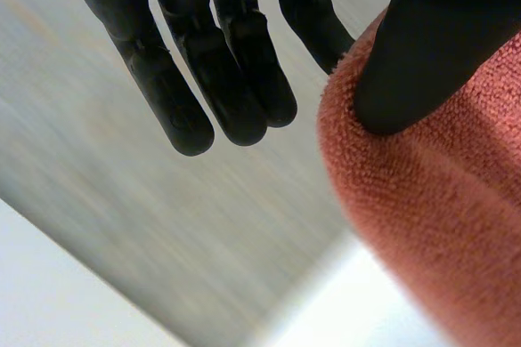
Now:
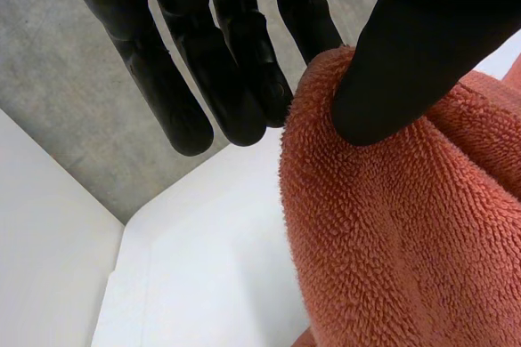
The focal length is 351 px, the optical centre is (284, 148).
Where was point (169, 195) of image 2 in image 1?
[274, 332]
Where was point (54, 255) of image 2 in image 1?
out of view
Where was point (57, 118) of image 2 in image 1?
[148, 268]
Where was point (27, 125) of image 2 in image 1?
[120, 282]
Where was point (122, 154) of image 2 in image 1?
[216, 293]
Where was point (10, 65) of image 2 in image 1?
[100, 225]
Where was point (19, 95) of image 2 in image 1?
[110, 253]
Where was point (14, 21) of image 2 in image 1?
[101, 182]
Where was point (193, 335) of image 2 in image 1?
out of view
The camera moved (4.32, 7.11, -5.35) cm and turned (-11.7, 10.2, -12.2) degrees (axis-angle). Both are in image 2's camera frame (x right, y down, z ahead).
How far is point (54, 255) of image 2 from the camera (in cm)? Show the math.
Same point in image 1: out of view, so can't triangulate
Depth ~ 43.2 cm
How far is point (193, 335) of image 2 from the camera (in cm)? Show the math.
Same point in image 1: out of view, so can't triangulate
Depth ~ 32.5 cm
